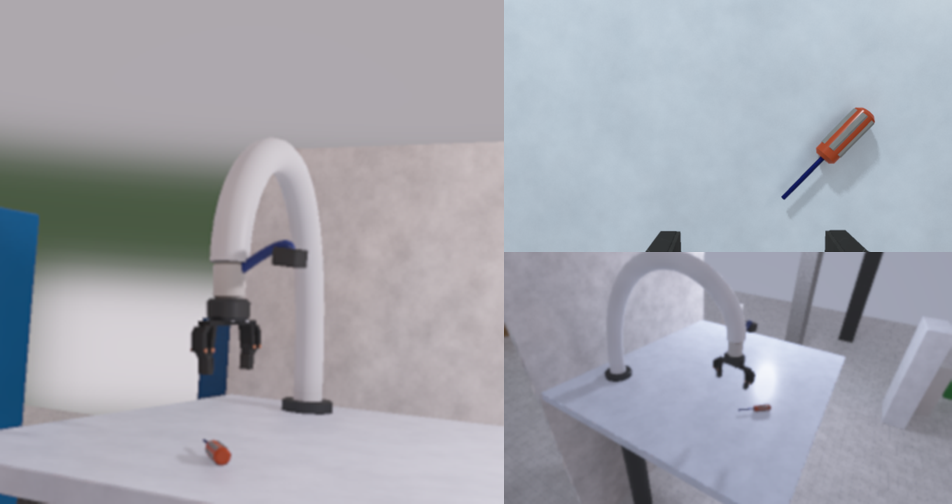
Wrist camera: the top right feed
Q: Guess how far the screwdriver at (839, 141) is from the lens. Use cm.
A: About 20.1 cm.
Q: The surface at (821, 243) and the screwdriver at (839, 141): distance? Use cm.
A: I get 10.2 cm.
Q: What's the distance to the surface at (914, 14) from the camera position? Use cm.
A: Looks like 21.0 cm.
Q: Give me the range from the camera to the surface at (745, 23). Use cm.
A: 21.7 cm from the camera.
